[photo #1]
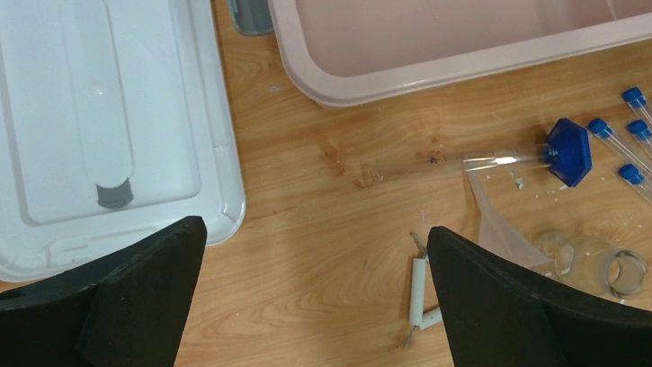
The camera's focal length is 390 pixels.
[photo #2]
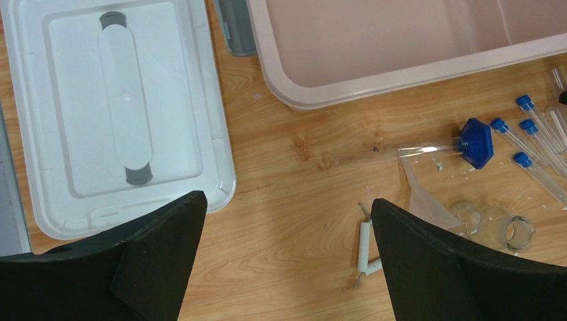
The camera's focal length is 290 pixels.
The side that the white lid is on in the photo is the left.
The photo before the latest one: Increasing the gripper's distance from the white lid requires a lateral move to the right.
